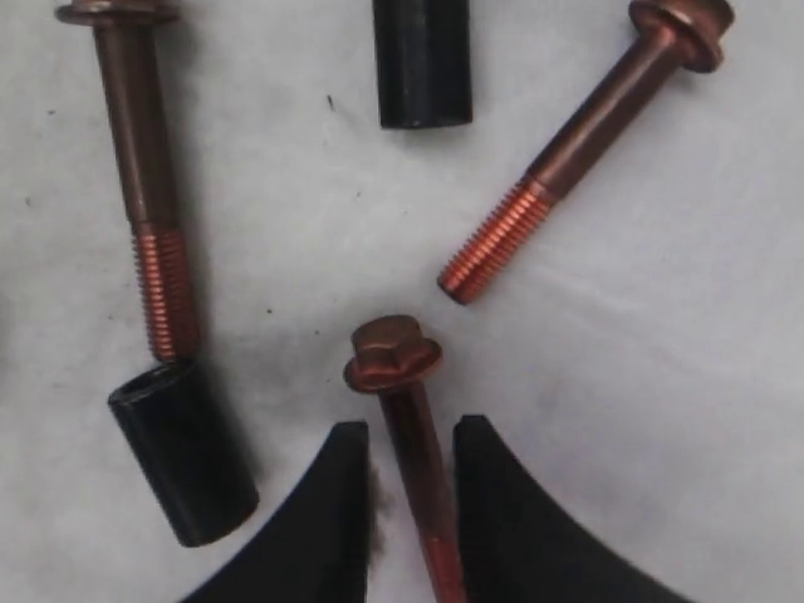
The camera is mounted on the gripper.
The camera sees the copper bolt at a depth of 0.13 meters.
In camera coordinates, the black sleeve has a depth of 0.13 meters.
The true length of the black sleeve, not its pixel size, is 0.04 meters.
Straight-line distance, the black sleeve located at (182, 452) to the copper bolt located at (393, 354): 0.05 meters.
